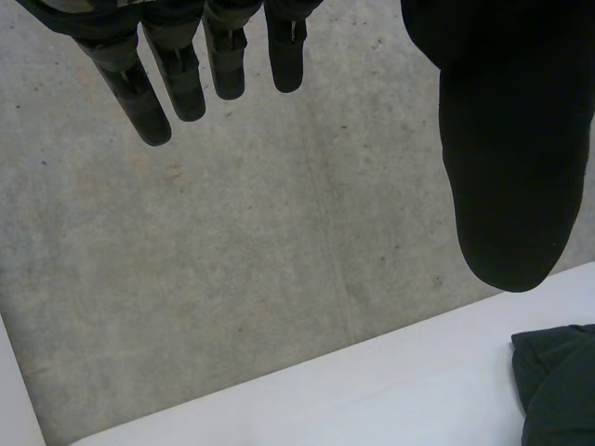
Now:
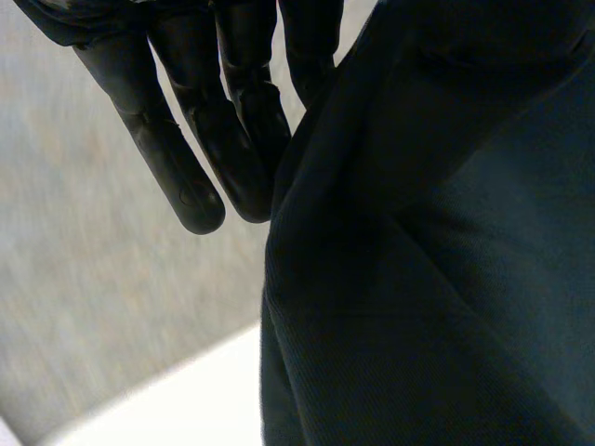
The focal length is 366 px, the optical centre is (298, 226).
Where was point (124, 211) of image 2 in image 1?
[189, 236]
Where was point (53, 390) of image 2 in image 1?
[85, 394]
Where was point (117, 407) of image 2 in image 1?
[140, 424]
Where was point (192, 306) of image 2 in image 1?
[230, 337]
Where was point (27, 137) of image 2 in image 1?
[122, 156]
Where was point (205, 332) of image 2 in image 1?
[237, 365]
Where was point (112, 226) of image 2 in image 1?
[176, 248]
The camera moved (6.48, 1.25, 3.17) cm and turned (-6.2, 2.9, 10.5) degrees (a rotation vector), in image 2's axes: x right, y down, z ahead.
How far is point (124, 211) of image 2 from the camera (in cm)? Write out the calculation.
Same point in image 1: (189, 236)
Lens distortion: small
Without the rotation = (189, 236) rotated by (6.2, -2.9, -10.5) degrees = (169, 218)
Disparity in x = 169 - 124 = 45 px
Pixels from centre = 169 - 298 = -129 px
Depth = (focal length × move right - pixels from centre × move ahead) / disparity = (366 × 6.48 - (-129) × 3.17) / 45 = (2371.68 - (-408.93)) / 45 = 2780.61 / 45 = 61.8 cm
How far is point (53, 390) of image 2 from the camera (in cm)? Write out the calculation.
Same point in image 1: (85, 394)
Lens distortion: small
Without the rotation = (85, 394) rotated by (6.2, -2.9, -10.5) degrees = (101, 389)
Disparity in x = 101 - 53 = 48 px
Pixels from centre = 101 - 298 = -197 px
Depth = (focal length × move right - pixels from centre × move ahead) / disparity = (366 × 6.48 - (-197) × 3.17) / 48 = (2371.68 - (-624.49)) / 48 = 2996.17 / 48 = 62.4 cm
